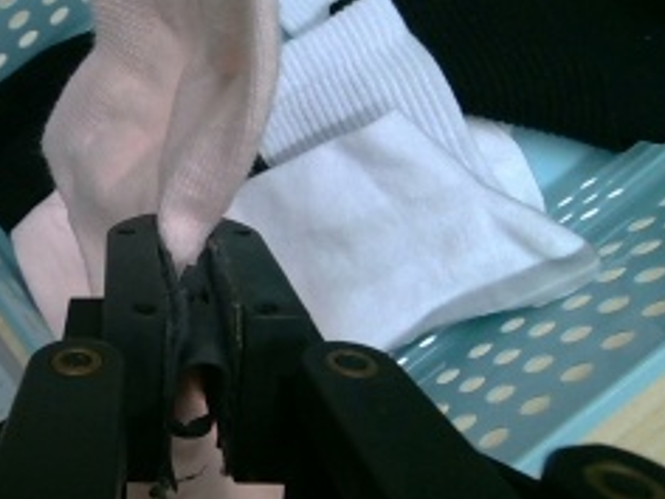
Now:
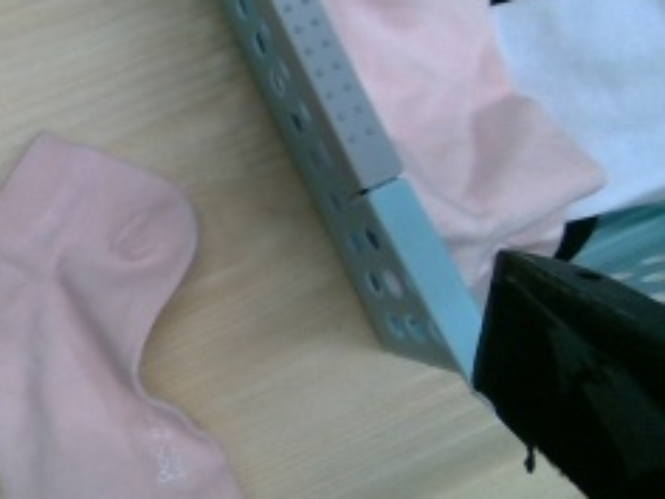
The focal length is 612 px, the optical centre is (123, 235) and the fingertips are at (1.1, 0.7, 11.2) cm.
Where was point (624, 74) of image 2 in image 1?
[350, 236]
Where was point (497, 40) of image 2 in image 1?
[240, 220]
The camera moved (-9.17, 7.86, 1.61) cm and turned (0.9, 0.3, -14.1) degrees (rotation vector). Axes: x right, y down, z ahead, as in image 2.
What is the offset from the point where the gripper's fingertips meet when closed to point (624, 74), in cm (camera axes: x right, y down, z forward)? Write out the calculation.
Same point in image 1: (350, 236)
Lens distortion: small
With the camera's turn undone = (350, 236) rotated by (-0.9, -0.3, 14.1) degrees = (338, 300)
Parallax in x = 338 - 624 = -286 px
Pixels from centre = 338 - 123 = 215 px
Depth = (focal length * move right - pixels from centre * move ahead) / parallax = (612 * (-9.17) - 215 * 1.61) / (-286) = (-5612.04 - 346.15) / (-286) = -5958.19 / (-286) = 20.8 cm
Right of the camera ~ 17.2 cm
Down from the camera ~ -5.5 cm
From the fingertips = (right, down, depth) - fingertips = (17.2, -5.5, 20.8) - (1.1, 0.7, 11.2) = (16.1, -6.2, 9.6) cm
Between the fingers? no
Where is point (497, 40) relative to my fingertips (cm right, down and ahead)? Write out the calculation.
Same point in image 1: (240, 220)
Lens distortion: small
With the camera's turn undone = (240, 220) rotated by (-0.9, -0.3, 14.1) degrees = (236, 258)
Parallax in x = 236 - 497 = -261 px
Pixels from centre = 236 - 123 = 113 px
Depth = (focal length * move right - pixels from centre * move ahead) / parallax = (612 * (-9.17) - 113 * 1.61) / (-261) = (-5612.04 - 181.93) / (-261) = -5793.97 / (-261) = 22.2 cm
Right of the camera = (x - centre x) * depth / focal length = (497 - 123) * 22.2 / 612 = 13.6 cm
Down from the camera = (y - centre y) * depth / focal length = (40 - 235) * 22.2 / 612 = -7.1 cm
From the fingertips = (right, down, depth) - fingertips = (13.6, -7.1, 22.2) - (1.1, 0.7, 11.2) = (12.5, -7.8, 11.0) cm
Between the fingers? no
